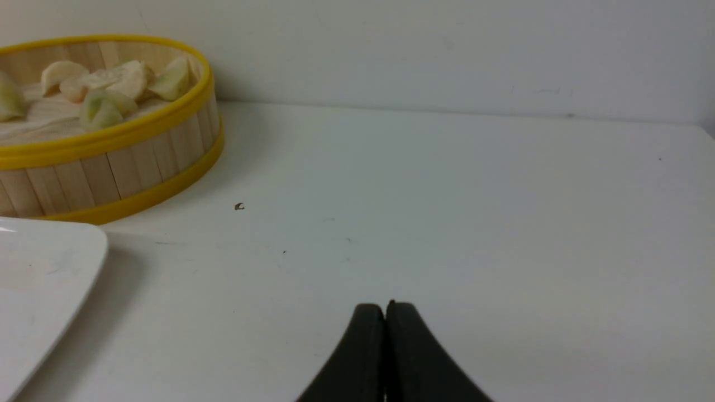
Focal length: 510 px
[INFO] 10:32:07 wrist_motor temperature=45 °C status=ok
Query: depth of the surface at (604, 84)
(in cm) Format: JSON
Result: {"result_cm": 53.3}
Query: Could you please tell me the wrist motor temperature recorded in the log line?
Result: The recorded wrist motor temperature is 45 °C.
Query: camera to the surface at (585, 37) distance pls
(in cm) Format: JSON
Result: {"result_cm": 50.6}
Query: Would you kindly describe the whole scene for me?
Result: A mostly empty white table stands against a pale wall, with a few small dark marks on its surface. On the left there is a round, light wooden container with yellow rims holding pale, greenish and cream pieces, and part of a white dish is in front of it. The dark tips of a gripper point in from the bottom edge.
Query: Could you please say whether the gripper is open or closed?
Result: The gripper looks closed, with its two dark fingertips together.
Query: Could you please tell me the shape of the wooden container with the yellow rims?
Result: Round, with low upright sides
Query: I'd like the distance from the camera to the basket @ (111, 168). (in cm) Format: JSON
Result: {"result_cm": 37.8}
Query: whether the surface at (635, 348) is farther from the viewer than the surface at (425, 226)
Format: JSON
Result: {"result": false}
